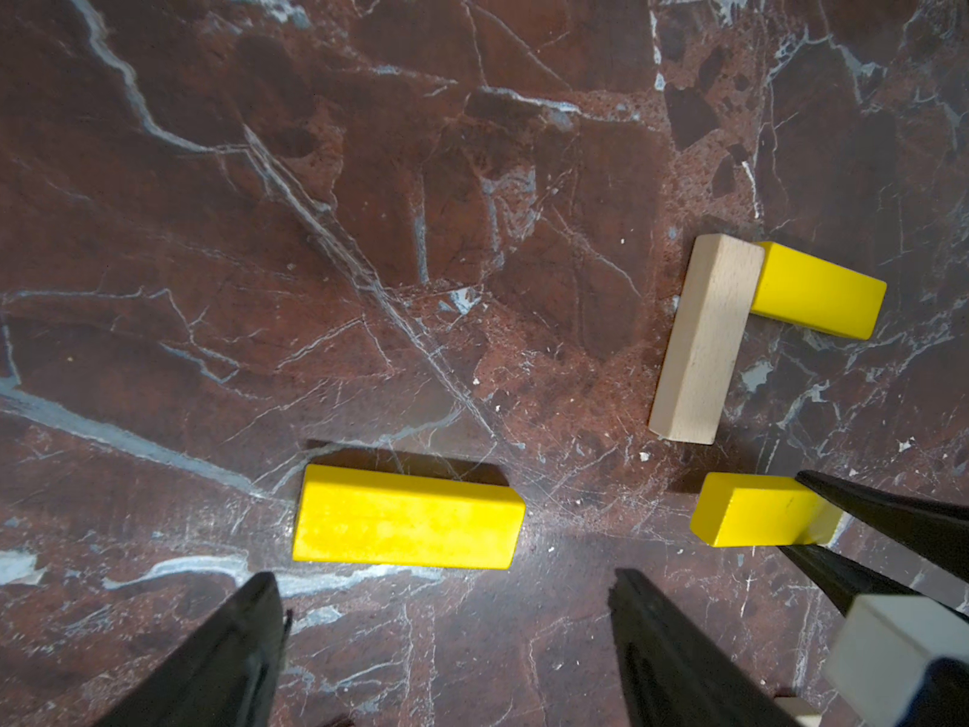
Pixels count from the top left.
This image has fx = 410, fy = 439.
**Question:** Along the approach axis only, how far from the fingertips to the loose yellow block at pixel column 404, row 524?
A. 109 millimeters B. 51 millimeters
**Answer:** B

**Question:** Looking at the image, does the tan block at pixel column 699, row 338 sit to the right of the end effector?
A. Yes B. No
**Answer:** A

**Question:** What's the distance to the tan block at pixel column 699, row 338 from the camera position?
A. 373 millimeters B. 754 millimeters C. 185 millimeters D. 1525 millimeters
**Answer:** C

**Question:** Check whether the loose yellow block at pixel column 404, row 524 lies right of the TCP.
A. Yes B. No
**Answer:** B

